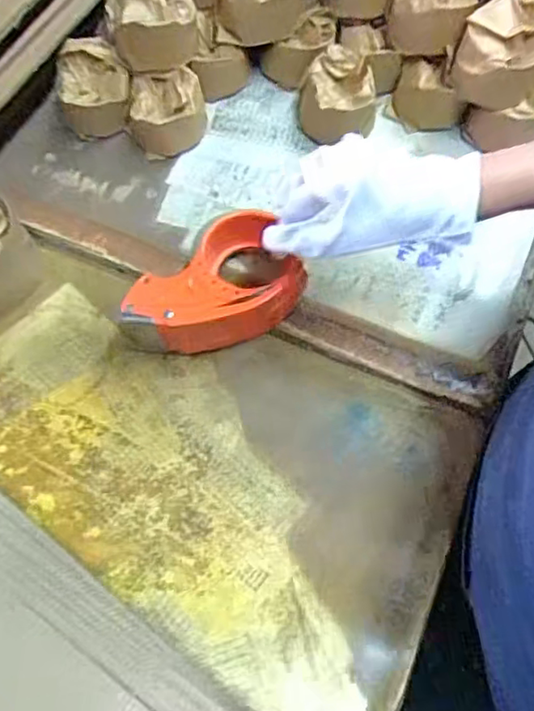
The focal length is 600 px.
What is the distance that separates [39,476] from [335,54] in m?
0.479

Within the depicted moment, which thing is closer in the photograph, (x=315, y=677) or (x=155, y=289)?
(x=315, y=677)

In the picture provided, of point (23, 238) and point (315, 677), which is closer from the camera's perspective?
point (315, 677)

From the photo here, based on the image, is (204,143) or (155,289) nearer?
(155,289)

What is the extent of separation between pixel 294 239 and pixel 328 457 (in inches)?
7.12

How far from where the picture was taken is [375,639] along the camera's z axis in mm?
444

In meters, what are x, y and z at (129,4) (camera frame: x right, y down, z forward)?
(-0.126, -0.323, 0.557)

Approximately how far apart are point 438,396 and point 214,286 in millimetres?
210

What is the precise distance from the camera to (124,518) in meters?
0.478

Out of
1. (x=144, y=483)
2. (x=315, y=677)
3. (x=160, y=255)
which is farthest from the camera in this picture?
(x=160, y=255)

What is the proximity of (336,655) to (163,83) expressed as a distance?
52.5cm

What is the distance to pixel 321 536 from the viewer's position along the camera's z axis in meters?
0.474

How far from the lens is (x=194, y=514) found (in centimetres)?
47.7

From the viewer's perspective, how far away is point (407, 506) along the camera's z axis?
483 mm

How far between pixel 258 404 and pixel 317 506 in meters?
0.097

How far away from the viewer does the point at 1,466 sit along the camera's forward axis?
1.621 feet

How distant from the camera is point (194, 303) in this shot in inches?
19.04

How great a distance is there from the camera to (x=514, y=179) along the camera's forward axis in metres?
0.402

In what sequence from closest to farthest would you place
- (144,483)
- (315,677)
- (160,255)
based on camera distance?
(315,677), (144,483), (160,255)

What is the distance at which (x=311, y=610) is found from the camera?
451 millimetres

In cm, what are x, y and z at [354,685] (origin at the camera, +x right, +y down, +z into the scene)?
(6.3, 23.8, 43.5)

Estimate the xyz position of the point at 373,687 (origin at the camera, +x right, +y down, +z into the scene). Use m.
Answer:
(0.077, 0.239, 0.435)

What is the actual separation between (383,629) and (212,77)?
21.02 inches
